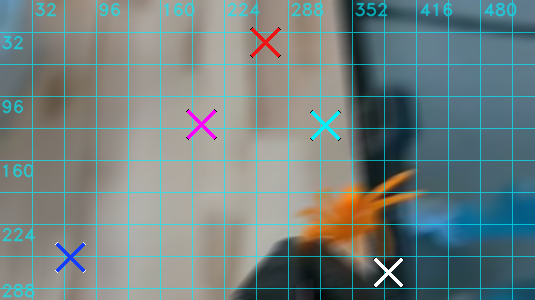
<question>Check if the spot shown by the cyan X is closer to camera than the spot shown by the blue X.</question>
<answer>No</answer>
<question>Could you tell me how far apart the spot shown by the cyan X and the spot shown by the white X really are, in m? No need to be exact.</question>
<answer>The distance from the spot shown by the cyan X to the spot shown by the white X is 0.14 meters.</answer>
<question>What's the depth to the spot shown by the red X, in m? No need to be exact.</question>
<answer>The spot shown by the red X has a depth from the camera of 0.42 meters.</answer>
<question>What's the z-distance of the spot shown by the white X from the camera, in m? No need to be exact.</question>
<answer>The spot shown by the white X is at a depth of 0.34 meters.</answer>
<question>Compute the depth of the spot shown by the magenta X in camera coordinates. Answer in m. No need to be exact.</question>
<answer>In camera coordinates, the spot shown by the magenta X has a depth of 0.37 meters.</answer>
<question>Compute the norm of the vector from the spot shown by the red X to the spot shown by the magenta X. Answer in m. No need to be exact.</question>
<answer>A straight line from the spot shown by the red X to the spot shown by the magenta X would be 0.11 meters long.</answer>
